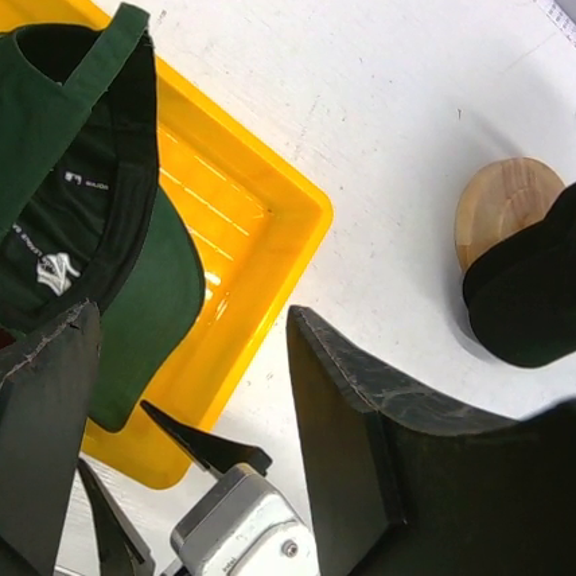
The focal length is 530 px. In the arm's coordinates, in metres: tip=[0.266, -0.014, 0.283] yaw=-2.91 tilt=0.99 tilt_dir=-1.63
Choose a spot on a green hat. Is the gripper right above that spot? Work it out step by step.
Green hat: at (76, 206)
Spot straight below the gripper: (68, 296)
Error right in the picture ≈ 0.006 m
Error up in the picture ≈ 0.064 m
Picture right, in the arm's axes = (cos(yaw), sin(yaw)) = (cos(-2.91), sin(-2.91)) = (-0.973, -0.230)
Picture up, in the arm's axes = (-sin(yaw), cos(yaw)) = (0.230, -0.973)
Move = error right · picture right + error up · picture up = 0.006 · (-0.973, -0.230) + 0.064 · (0.230, -0.973) = (0.009, -0.064) m
Target = tip + move = (0.266, -0.014) + (0.009, -0.064) = (0.275, -0.078) m
Length of the move = √(0.009² + (-0.064)²) = 0.065 m
Lined up (within 0.02 m)? 0.065 ≥ 0.02, so no
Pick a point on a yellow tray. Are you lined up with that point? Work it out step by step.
Yellow tray: at (257, 220)
Spot straight below the gripper: (68, 296)
Error right in the picture ≈ 0.159 m
Error up in the picture ≈ 0.062 m
Picture right, in the arm's axes = (cos(yaw), sin(yaw)) = (cos(-2.91), sin(-2.91)) = (-0.973, -0.230)
Picture up, in the arm's axes = (-sin(yaw), cos(yaw)) = (0.230, -0.973)
Move = error right · picture right + error up · picture up = 0.159 · (-0.973, -0.230) + 0.062 · (0.230, -0.973) = (-0.140, -0.097) m
Target = tip + move = (0.266, -0.014) + (-0.140, -0.097) = (0.126, -0.111) m
Length of the move = √((-0.140)² + (-0.097)²) = 0.170 m
Lined up (within 0.02 m)? 0.170 ≥ 0.02, so no
